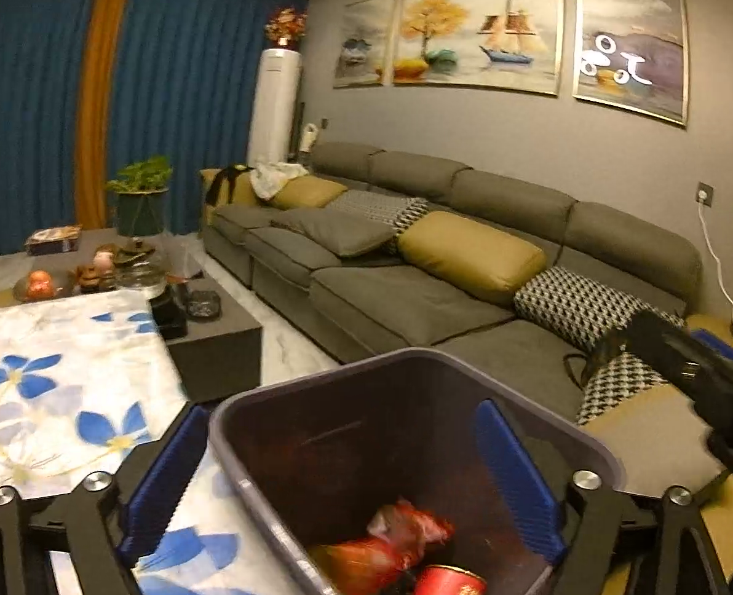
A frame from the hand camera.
<question>Can you see whether the point at (558, 200) or the point at (142, 56) is farther from the camera?</question>
<answer>the point at (142, 56)</answer>
<question>Can you see whether the point at (583, 354) or the point at (235, 247) is farther from the camera?</question>
<answer>the point at (235, 247)</answer>
<question>Can you see whether the point at (419, 51) or the point at (309, 88) is farther from the camera?</question>
<answer>the point at (309, 88)</answer>
<question>What's the depth to the point at (279, 115) (cm)?</question>
<answer>about 285 cm</answer>
